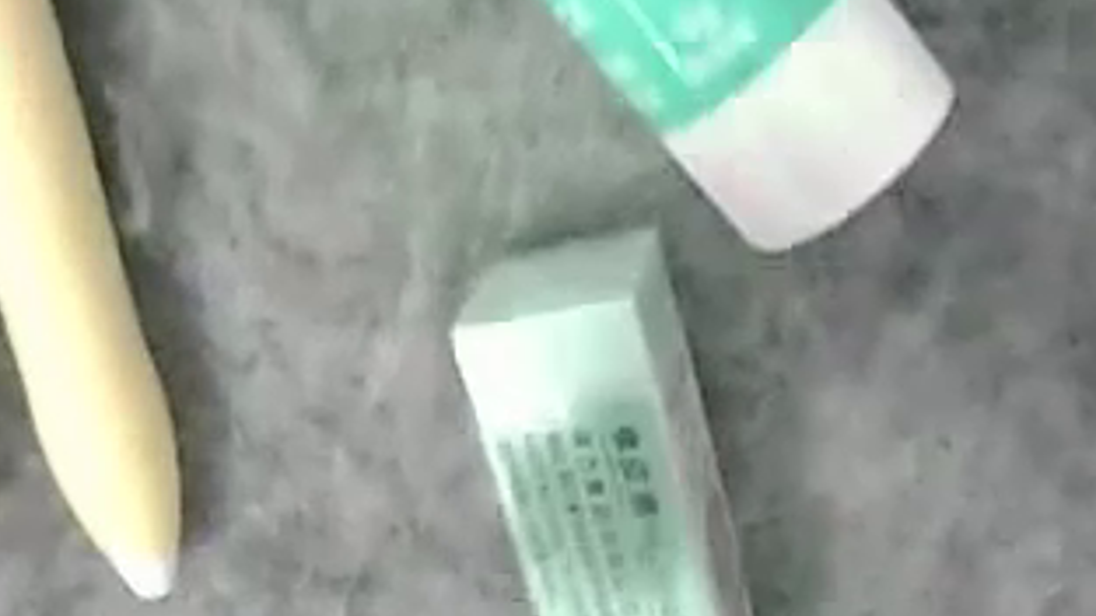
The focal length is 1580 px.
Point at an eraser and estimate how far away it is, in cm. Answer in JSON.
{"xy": [621, 544], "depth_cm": 13.9}
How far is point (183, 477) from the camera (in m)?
0.151
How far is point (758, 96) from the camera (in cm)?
11.9
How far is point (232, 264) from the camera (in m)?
0.142
